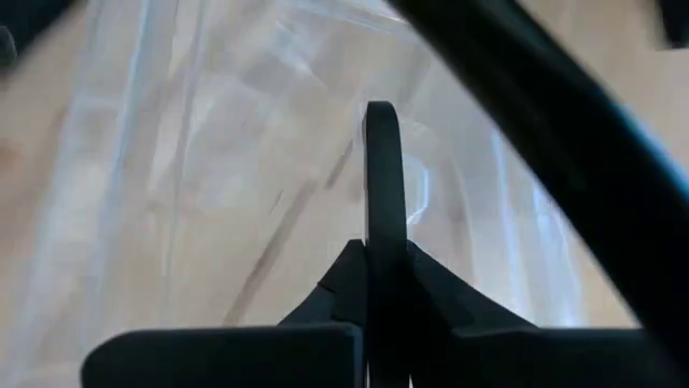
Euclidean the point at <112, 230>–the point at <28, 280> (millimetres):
52
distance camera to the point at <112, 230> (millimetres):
220
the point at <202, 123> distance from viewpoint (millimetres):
249
